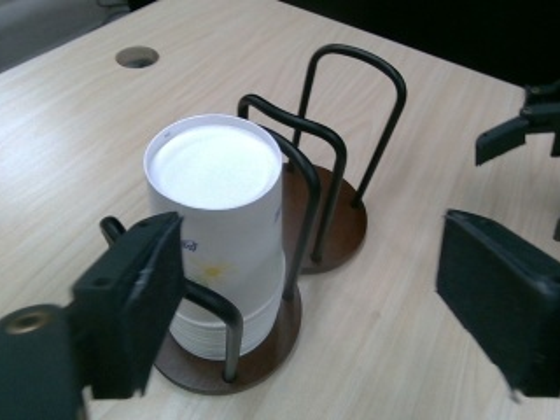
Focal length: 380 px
Q: Determine the additional camera distance of the spot at (321, 324) over the cups at (216, 202).
A: 12.2 centimetres
Q: Is it the spot at (198, 149) or the spot at (371, 76) that's farther from the camera?
A: the spot at (371, 76)
Q: Can you tell how far the spot at (158, 317) is from the camera?
A: 8.0 centimetres
Q: Which of these is closer to the viewer: the spot at (111, 263) or the spot at (142, 133)?
A: the spot at (111, 263)
Q: What's the depth to the spot at (245, 128)?
A: 16.4 centimetres
Q: For the log: distance between the spot at (198, 149) and the spot at (142, 133)?
A: 23.4 centimetres
